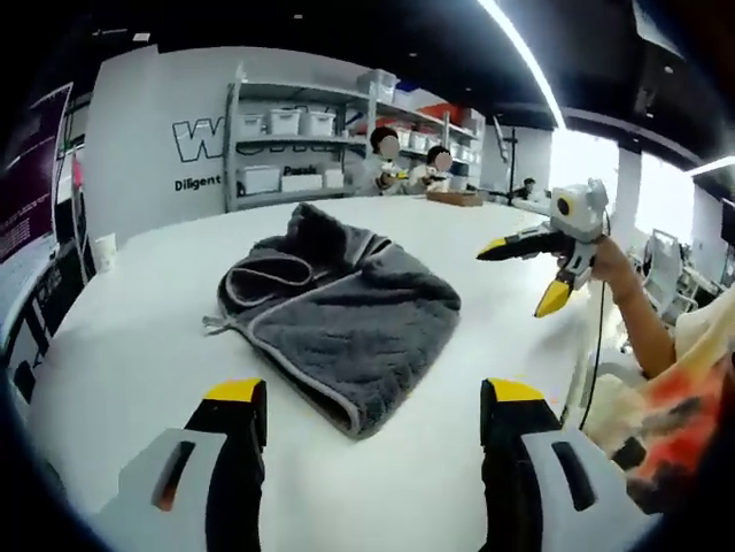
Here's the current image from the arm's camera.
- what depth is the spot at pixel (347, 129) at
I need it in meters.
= 2.752
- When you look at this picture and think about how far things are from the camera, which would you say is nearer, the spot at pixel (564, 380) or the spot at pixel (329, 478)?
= spot at pixel (329, 478)
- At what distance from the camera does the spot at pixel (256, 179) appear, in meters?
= 2.028
